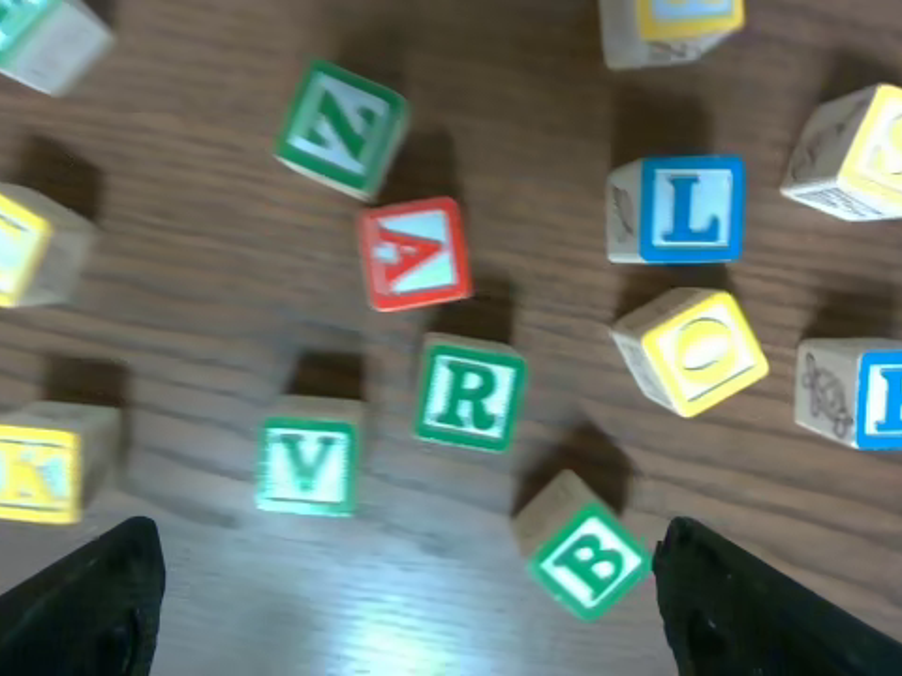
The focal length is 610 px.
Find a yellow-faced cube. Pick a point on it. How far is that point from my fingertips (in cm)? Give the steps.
Where the fingertips would meet: at (397, 554), depth ≈ 9.5 cm
Yellow-faced cube: at (686, 340), depth ≈ 18.1 cm
Ahead = object depth − fingertip depth = 18.1 − 9.5 = 8.6 cm
Right of the fingertips ≈ 8.5 cm
Down from the fingertips ≈ -3.3 cm
Total distance = √(ahead² + right² + down²) = √(8.6² + 8.5² + (-3.3)²) = 12.5 cm
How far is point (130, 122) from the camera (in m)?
0.202
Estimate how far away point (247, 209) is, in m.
0.205
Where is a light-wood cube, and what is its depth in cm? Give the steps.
Location: (47, 447)
Edge pixels: (38, 523), (50, 403)
Size in the image = √((50 − 38)² + (523 − 403)²) = 121 px
Physical size ≈ 3.9 cm
Distance from the camera = focal length × physical size / size in the image = 610 × 3.9 / 121 = 19.7 cm
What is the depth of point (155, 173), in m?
0.204
